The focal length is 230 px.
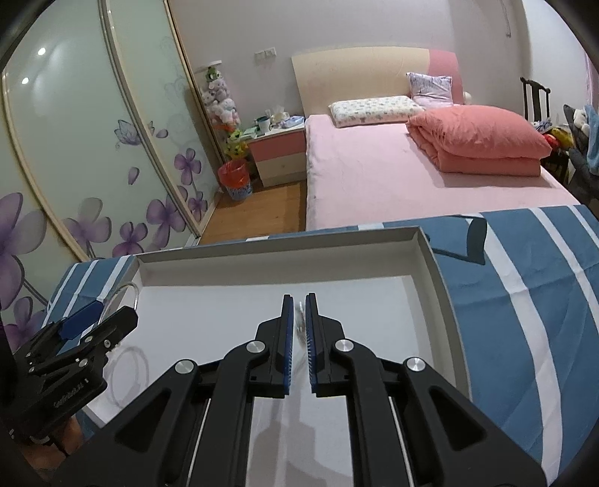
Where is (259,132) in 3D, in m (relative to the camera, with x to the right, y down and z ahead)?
(-0.319, -0.892, 1.698)

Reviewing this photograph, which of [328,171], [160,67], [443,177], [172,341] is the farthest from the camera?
[160,67]

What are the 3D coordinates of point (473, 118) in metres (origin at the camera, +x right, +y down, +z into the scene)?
(0.772, -0.551, 0.691)

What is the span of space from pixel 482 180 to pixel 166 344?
44.95 inches

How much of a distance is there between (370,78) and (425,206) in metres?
1.445

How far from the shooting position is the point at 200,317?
20.3 cm

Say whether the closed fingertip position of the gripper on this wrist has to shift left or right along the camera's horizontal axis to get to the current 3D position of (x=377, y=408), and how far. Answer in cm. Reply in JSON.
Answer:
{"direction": "right", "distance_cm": 1.8}

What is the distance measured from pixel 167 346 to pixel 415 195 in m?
0.848

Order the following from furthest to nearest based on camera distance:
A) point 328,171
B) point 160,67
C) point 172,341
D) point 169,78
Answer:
point 169,78
point 160,67
point 328,171
point 172,341

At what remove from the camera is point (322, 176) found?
98.8 centimetres

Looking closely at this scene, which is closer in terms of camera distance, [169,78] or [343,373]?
[343,373]

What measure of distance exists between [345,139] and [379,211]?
71.8 centimetres

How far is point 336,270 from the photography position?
206 mm

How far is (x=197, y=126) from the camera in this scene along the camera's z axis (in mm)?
1684

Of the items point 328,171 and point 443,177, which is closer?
point 443,177

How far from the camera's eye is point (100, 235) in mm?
796

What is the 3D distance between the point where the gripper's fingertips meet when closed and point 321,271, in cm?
8.2

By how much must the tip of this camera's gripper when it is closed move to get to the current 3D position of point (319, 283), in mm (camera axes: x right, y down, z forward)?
(17, -1, 74)

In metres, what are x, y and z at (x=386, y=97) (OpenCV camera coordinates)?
(0.729, -1.222, 1.558)

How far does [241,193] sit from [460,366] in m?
1.905

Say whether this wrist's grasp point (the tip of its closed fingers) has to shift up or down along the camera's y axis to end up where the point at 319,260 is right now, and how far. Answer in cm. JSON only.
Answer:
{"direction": "up", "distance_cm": 2.1}

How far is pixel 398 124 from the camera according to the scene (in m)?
1.307

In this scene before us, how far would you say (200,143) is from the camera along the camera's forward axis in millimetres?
1739

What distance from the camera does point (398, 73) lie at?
1.399m

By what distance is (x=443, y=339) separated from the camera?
0.129 meters

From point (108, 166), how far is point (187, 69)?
4.180 feet

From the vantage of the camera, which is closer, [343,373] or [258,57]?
[343,373]
